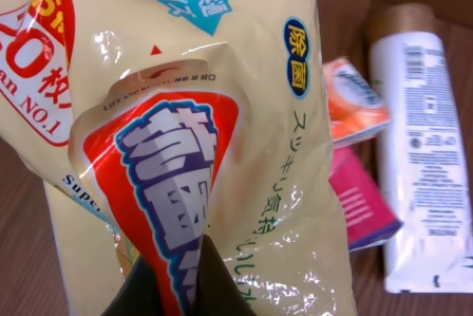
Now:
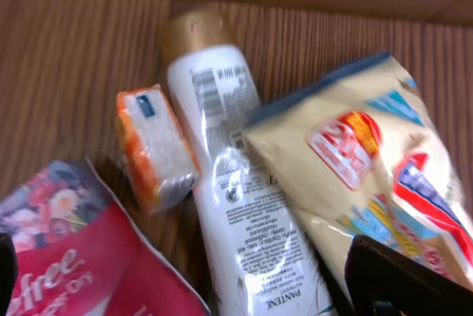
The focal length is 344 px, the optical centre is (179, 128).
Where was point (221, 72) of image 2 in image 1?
[427, 51]
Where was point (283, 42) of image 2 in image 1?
[462, 52]
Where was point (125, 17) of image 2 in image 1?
[332, 1]
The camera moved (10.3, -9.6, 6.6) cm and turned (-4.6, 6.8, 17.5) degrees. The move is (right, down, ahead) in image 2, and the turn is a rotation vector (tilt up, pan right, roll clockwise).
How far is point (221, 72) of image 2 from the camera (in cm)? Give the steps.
Same point in image 1: (427, 51)
Lens distortion: small
Corrected for the turn = (427, 51) rotated by (4.6, -6.8, -17.5) degrees = (340, -35)
Parallax in x = 340 - 221 = 119 px
Pixels from centre = 340 - 179 = 161 px
Depth = (focal length * move right - pixels from centre * move ahead) / parallax = (344 * 10.3 - 161 * 6.6) / 119 = (3543.2 - 1062.6) / 119 = 2480.6 / 119 = 20.8 cm
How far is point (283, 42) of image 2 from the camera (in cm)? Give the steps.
Same point in image 1: (462, 52)
Lens distortion: small
Corrected for the turn = (462, 52) rotated by (4.6, -6.8, -17.5) degrees = (370, -42)
Parallax in x = 370 - 283 = 87 px
Pixels from centre = 370 - 179 = 191 px
Depth = (focal length * move right - pixels from centre * move ahead) / parallax = (344 * 10.3 - 191 * 6.6) / 87 = (3543.2 - 1260.6) / 87 = 2282.6 / 87 = 26.2 cm
